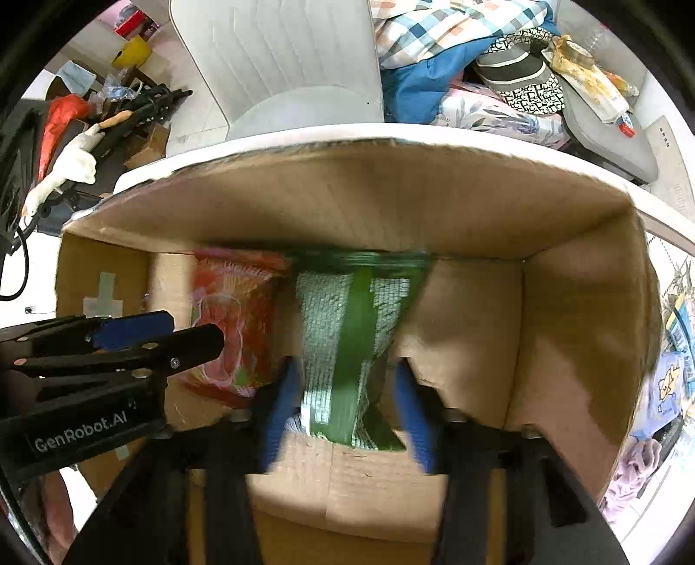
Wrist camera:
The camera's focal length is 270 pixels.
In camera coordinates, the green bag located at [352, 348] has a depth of 11.9 cm.
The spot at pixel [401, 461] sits 15.4 cm from the camera.
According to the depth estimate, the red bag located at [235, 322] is 15.0 cm from the camera.
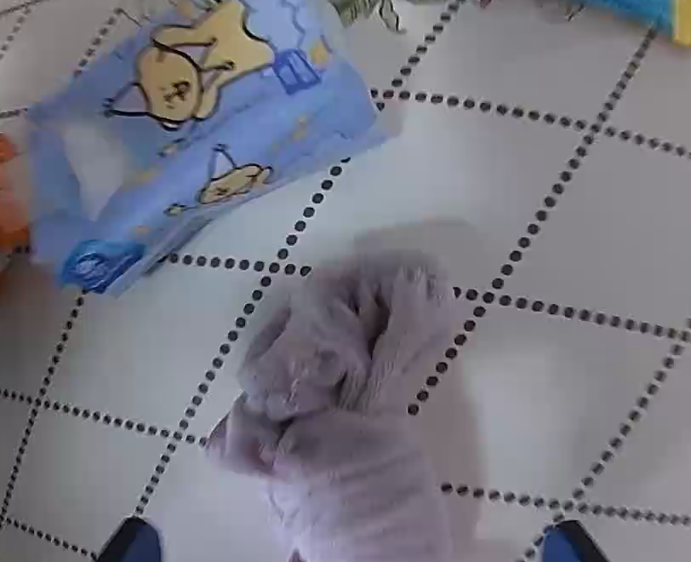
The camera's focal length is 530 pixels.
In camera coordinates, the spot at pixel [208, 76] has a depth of 12.9 cm.
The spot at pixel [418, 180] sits 14.6 cm from the camera.
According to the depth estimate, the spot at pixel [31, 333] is 16.8 cm from the camera.
